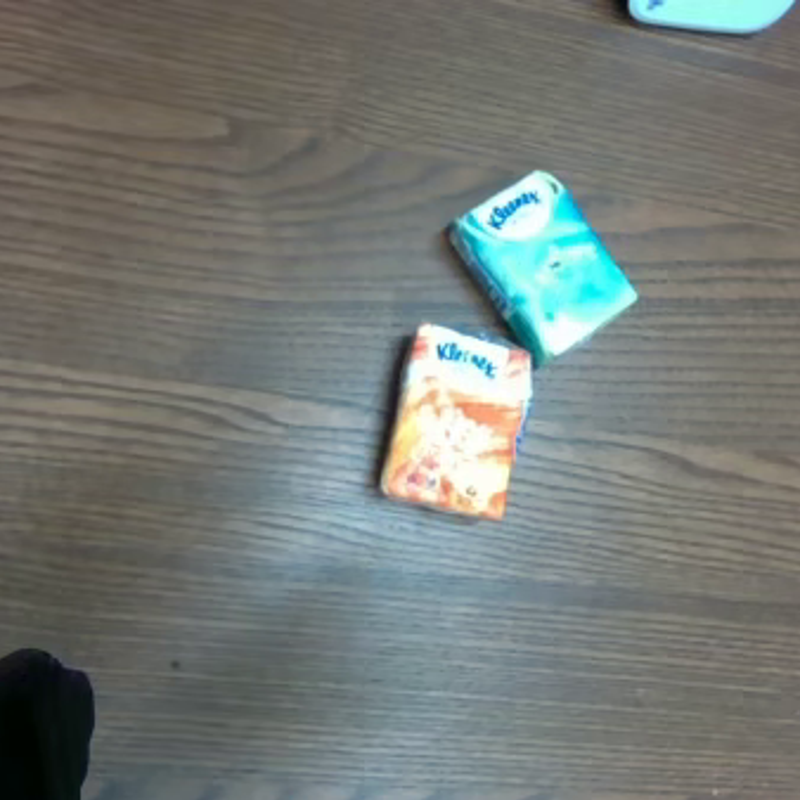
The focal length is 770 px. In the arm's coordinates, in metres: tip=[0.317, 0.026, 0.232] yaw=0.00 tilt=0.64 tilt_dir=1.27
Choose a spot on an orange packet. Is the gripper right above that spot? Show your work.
Orange packet: at (465, 401)
Spot straight below the gripper: (314, 589)
Offset right in the image ≈ 0.057 m
Offset up in the image ≈ 0.079 m
Image right, in the arm's axes = (cos(yaw), sin(yaw)) = (cos(0.00), sin(0.00)) = (1.000, 0.000)
Image up, in the arm's axes = (-sin(yaw), cos(yaw)) = (0.000, 1.000)
Move = offset right × image right + offset up × image up = 0.057 × (1.000, 0.000) + 0.079 × (0.000, 1.000) = (0.057, 0.079) m
Goal = tip + move = (0.317, 0.026) + (0.057, 0.079) = (0.374, 0.105) m
Length of the move = √(0.057² + 0.079²) = 0.097 m
Lined up (within 0.02 m)? 0.097 ≥ 0.02, so no
